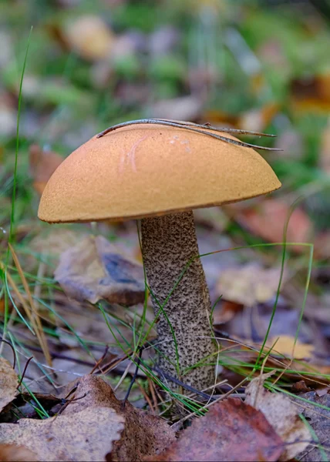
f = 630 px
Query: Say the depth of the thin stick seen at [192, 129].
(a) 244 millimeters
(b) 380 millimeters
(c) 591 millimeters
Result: a
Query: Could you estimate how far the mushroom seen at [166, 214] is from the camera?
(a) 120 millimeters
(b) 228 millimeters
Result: b
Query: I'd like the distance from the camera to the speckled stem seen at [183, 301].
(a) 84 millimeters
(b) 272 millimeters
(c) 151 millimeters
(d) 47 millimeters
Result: b
